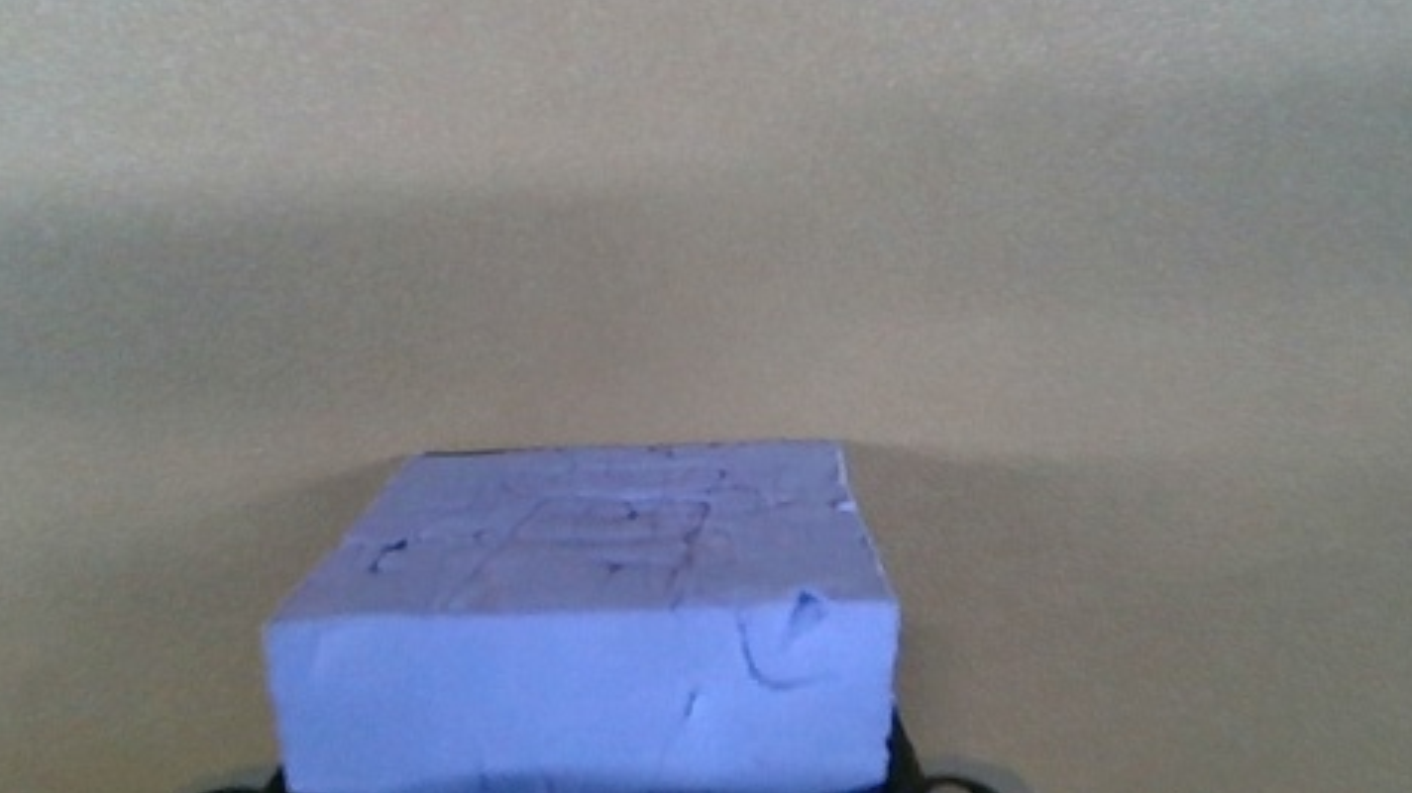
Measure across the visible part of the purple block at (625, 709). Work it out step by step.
Actual size ≈ 5.9 cm
Edges: (277, 709), (890, 709)
Size in the image = 890 − 277 = 613 px
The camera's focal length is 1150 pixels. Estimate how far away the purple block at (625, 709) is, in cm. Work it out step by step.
Depth = focal length × actual size ÷ size in the image = 1150 × 5.9 ÷ 613 = 11.1 cm
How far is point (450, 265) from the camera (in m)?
0.162
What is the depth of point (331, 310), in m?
0.164
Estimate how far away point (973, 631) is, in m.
0.172
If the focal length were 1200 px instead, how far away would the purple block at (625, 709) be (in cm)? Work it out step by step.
Depth = focal length × actual size ÷ size in the image = 1200 × 5.9 ÷ 613 = 11.5 cm
